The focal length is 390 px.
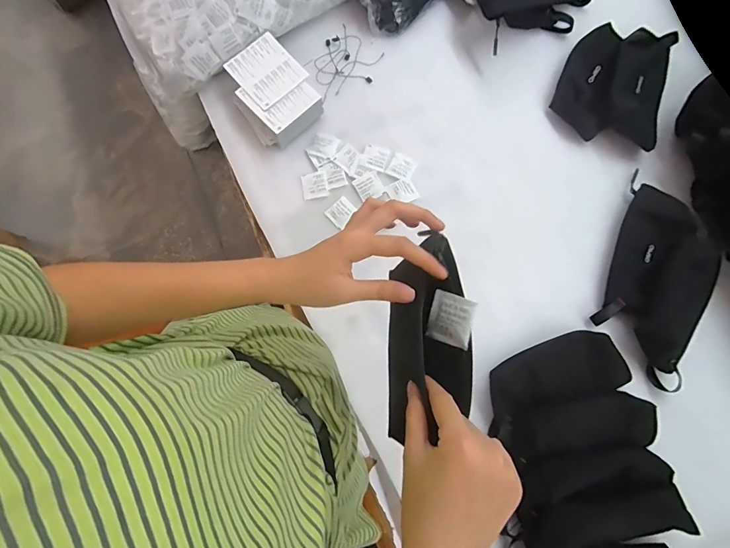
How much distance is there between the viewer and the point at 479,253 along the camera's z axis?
0.59 m

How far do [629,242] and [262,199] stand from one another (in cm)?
55.4

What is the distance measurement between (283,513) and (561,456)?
1.266 feet

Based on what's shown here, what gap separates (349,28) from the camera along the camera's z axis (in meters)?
0.67

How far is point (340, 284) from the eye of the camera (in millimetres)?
325

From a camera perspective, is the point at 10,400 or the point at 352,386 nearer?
the point at 10,400

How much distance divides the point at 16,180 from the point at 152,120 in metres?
0.59

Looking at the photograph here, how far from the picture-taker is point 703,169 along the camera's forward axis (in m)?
0.57

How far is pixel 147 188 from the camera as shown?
4.907ft

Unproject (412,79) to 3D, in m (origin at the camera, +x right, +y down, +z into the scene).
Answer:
(0.078, -0.321, 0.648)

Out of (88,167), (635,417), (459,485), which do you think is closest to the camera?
(459,485)

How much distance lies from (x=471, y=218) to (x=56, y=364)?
52.9 cm

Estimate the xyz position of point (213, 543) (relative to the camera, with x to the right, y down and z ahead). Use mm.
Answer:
(-82, 145, 211)

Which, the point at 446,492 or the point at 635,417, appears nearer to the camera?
the point at 446,492

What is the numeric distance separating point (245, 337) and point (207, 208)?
1.17m

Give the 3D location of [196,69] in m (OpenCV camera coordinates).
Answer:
(-0.261, -0.318, 0.610)

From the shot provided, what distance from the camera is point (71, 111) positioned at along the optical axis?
63.06 inches

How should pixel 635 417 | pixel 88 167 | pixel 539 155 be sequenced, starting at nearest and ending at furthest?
pixel 635 417, pixel 539 155, pixel 88 167

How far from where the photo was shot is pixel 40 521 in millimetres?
157

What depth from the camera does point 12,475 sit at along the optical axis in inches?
6.13

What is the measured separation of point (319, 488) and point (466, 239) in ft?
1.33

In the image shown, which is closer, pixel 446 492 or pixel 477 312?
pixel 446 492

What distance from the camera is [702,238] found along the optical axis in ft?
1.82
